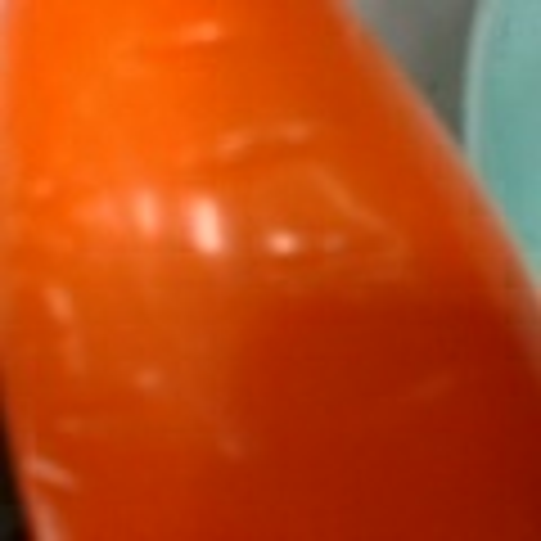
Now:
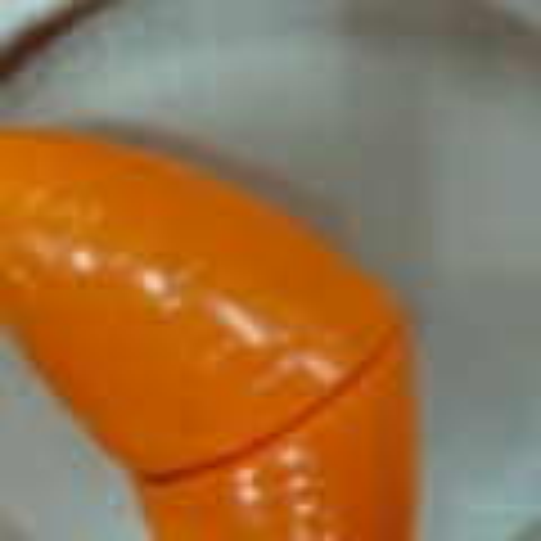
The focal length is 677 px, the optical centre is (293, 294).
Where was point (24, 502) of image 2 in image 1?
out of view
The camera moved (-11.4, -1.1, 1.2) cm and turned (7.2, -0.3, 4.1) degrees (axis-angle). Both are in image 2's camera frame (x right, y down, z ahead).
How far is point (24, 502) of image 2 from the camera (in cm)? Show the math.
Match in image 1: out of view, so can't triangulate
Depth by eye ~ 11.1 cm
